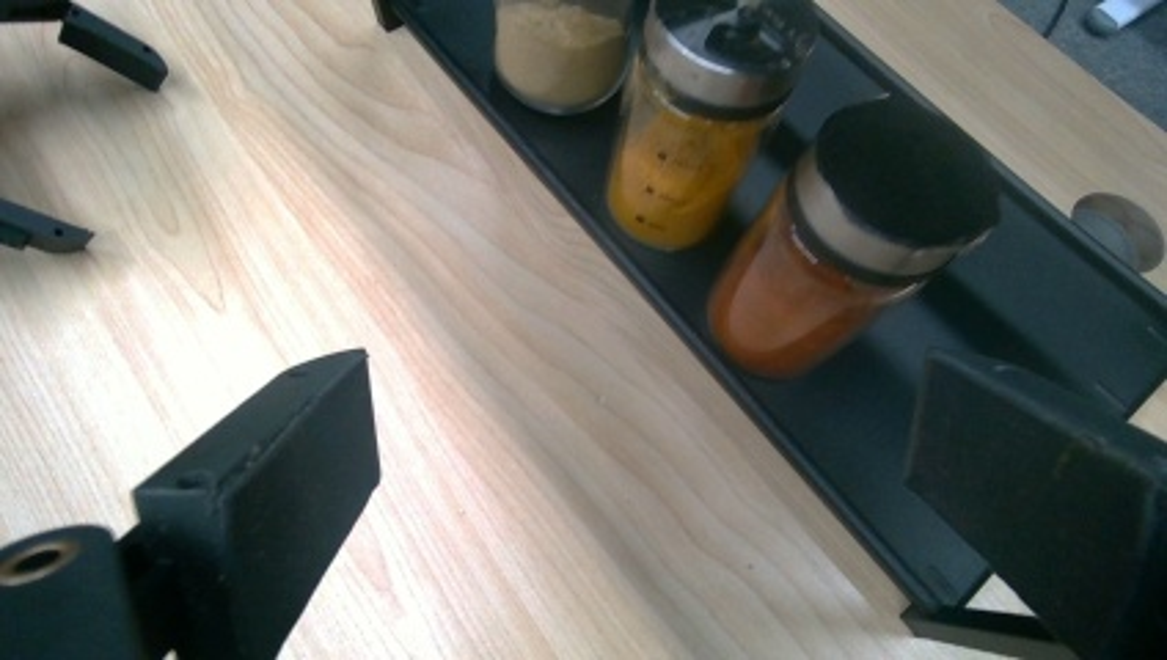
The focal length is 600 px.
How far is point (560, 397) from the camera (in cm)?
28.1
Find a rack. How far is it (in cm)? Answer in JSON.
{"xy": [884, 455], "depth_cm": 27.4}
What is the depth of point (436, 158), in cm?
32.4
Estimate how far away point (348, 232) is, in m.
0.30
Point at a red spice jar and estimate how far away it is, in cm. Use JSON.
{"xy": [829, 262], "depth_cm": 19.4}
